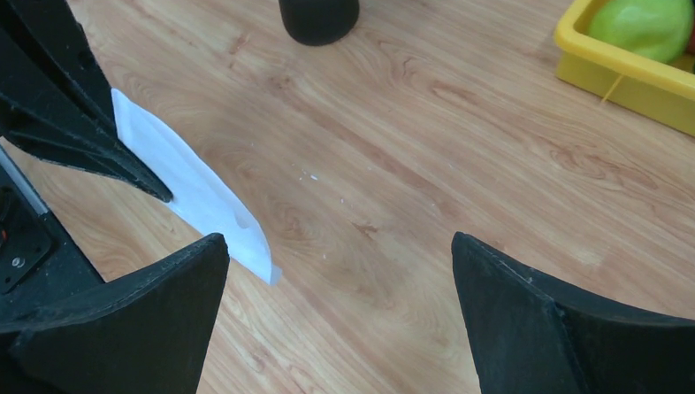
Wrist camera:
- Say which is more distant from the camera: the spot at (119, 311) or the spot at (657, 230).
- the spot at (657, 230)
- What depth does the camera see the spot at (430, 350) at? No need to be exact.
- ~0.30m
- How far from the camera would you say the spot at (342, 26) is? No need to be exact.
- ~0.42m
